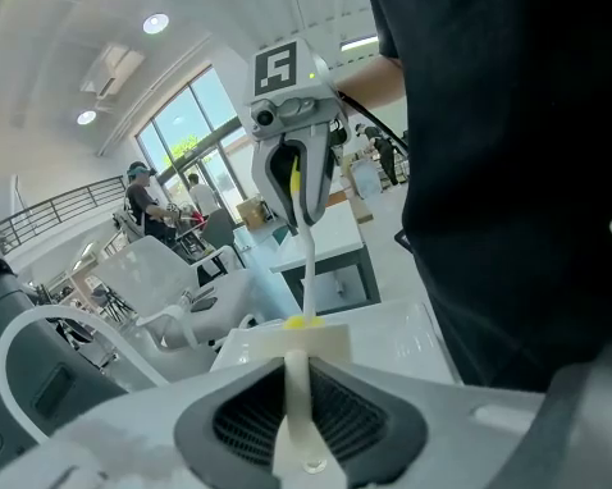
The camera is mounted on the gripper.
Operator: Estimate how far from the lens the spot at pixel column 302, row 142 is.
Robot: Relative to the camera, the spot at pixel column 302, row 142 sits at a depth of 187 mm.
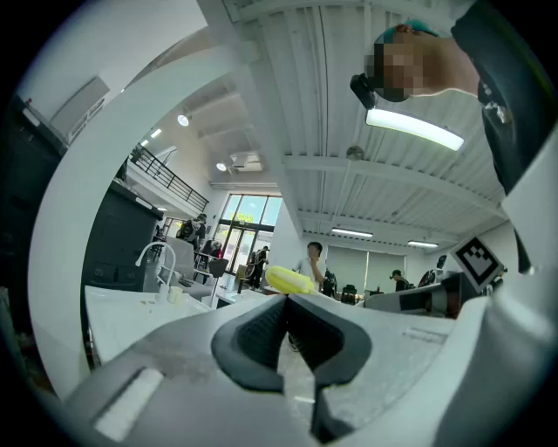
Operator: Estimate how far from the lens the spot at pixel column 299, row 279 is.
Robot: Relative to the camera, the spot at pixel column 299, row 279 sits at a depth of 207 mm.
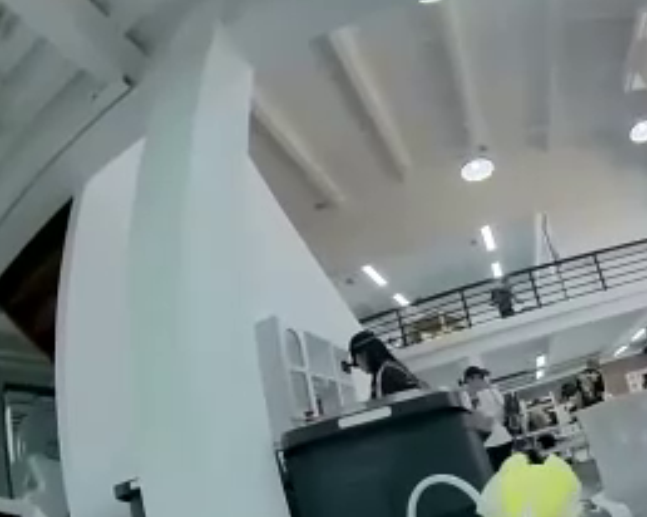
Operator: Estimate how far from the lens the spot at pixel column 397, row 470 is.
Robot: Relative to the camera, the spot at pixel column 397, row 470 sits at a depth of 822 mm.
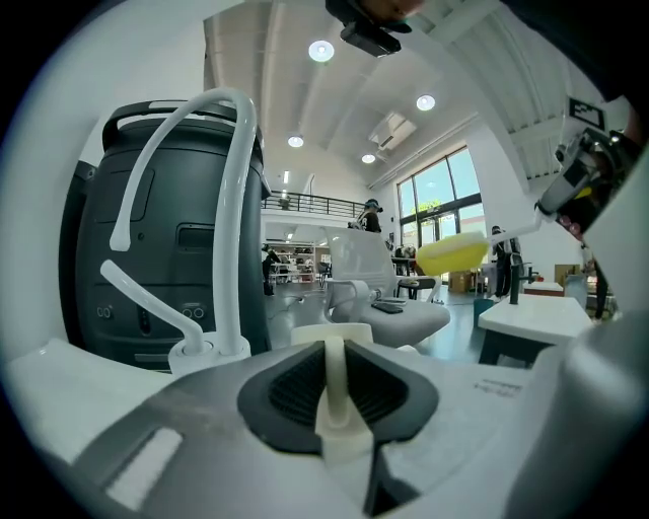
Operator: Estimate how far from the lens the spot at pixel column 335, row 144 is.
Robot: Relative to the camera, the spot at pixel column 335, row 144 sits at a depth of 4930 mm.
